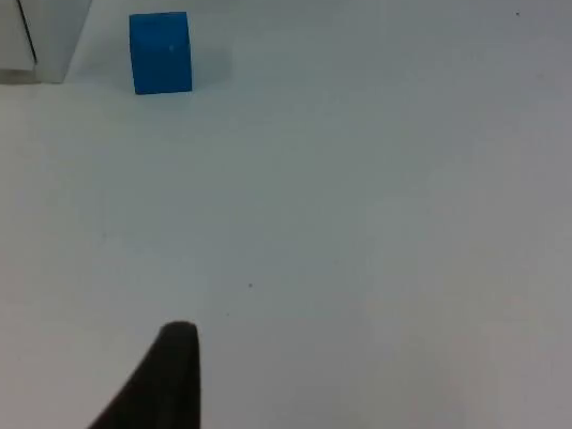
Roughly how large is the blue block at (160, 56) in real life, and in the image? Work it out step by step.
Real span ≈ 6.4 cm
Edge pixels: (158, 14), (162, 92)
Apparent span = √((162 - 158)² + (92 - 14)²) = 78 px
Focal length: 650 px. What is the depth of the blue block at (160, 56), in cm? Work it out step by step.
Distance = focal length · real span / apparent span = 650 · 6.4 / 78 = 53.3 cm
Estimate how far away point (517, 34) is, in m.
0.626
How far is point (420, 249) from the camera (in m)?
0.460
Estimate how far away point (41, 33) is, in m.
0.526
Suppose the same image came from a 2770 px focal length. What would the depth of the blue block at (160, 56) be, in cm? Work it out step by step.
Distance = focal length · real span / apparent span = 2770 · 6.4 / 78 = 227.3 cm
